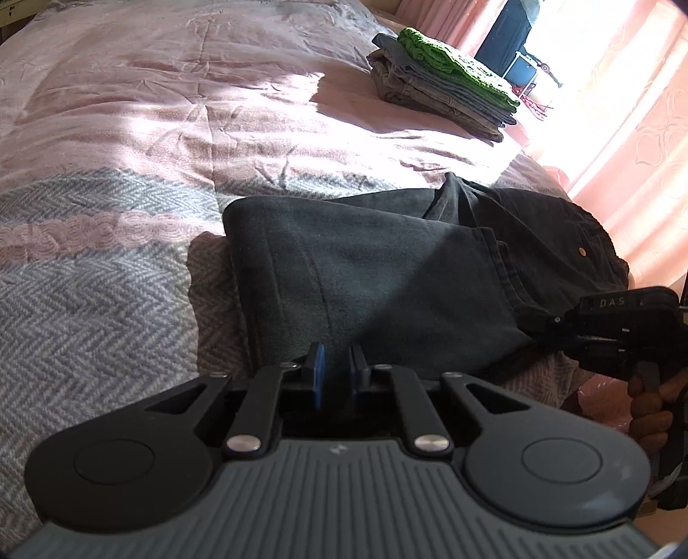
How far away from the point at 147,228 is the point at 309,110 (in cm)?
32.8

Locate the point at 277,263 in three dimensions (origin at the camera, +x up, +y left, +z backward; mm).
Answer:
(7, 38, -198)

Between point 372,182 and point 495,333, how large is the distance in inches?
8.42

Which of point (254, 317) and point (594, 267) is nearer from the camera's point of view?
point (254, 317)

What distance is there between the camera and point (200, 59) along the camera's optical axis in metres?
0.446

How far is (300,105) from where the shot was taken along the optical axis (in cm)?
44.1

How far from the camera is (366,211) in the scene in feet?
0.882

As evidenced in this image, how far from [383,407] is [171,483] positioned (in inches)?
2.68

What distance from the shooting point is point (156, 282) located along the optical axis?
0.600 ft

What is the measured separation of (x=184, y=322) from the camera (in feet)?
0.574

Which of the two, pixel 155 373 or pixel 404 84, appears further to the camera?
pixel 404 84

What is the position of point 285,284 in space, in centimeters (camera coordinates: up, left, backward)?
(-0.6, 3.2, -19.0)

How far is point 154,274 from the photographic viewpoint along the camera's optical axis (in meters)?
0.187

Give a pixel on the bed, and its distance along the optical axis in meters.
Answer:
(128,128), 0.276 meters

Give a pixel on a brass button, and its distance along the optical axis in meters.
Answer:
(581,250), 0.379 meters

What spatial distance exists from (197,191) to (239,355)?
7.14 inches

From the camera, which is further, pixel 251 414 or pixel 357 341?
pixel 357 341

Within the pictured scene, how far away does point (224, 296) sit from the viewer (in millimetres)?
203

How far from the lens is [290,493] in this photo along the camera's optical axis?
0.153 ft
